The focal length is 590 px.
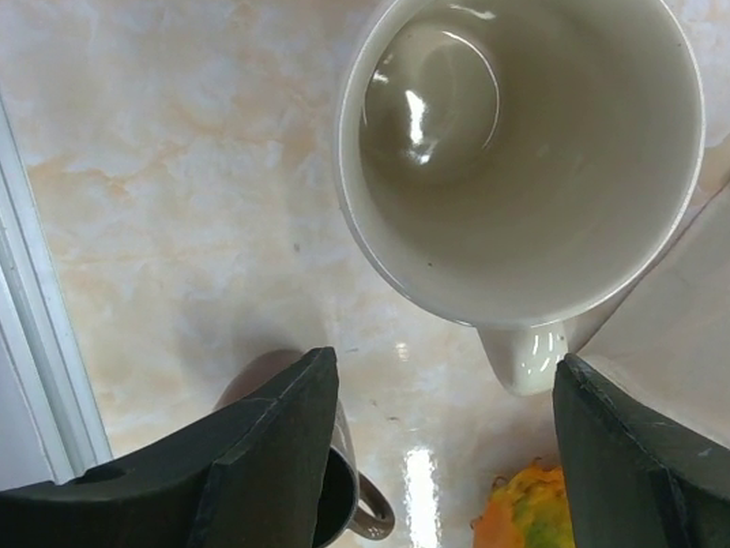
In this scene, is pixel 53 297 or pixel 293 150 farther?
pixel 53 297

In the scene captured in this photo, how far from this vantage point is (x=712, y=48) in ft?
0.86

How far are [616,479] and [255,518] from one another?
0.186 feet

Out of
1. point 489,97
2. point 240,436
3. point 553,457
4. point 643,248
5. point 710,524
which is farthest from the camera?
point 553,457

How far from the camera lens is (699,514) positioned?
0.06 meters

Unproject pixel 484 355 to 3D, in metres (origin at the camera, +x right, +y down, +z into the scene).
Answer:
(0.065, 0.044, 0.313)

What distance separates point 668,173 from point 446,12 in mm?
137

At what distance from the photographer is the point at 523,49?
22.7 cm

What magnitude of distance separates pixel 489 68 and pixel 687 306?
150 millimetres

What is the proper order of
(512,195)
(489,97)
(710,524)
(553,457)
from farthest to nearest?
(553,457)
(489,97)
(512,195)
(710,524)

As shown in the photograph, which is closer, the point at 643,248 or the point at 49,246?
the point at 643,248

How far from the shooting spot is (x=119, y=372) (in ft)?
0.99

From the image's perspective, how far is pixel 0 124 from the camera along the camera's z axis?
0.890ft

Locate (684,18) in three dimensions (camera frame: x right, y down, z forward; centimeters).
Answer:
(14.8, -11.9, 25.9)

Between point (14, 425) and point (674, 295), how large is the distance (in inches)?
14.26

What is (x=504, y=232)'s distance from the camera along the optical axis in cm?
19.8

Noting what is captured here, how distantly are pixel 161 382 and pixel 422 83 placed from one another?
19.3 cm

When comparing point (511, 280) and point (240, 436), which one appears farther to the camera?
point (511, 280)

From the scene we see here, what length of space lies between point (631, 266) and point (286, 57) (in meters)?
0.17

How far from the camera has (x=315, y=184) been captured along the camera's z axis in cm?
27.7

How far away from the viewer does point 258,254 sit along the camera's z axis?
0.29 meters

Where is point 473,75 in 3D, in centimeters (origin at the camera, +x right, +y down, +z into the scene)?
(4.8, -8.8, 25.8)

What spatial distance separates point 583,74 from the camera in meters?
0.18
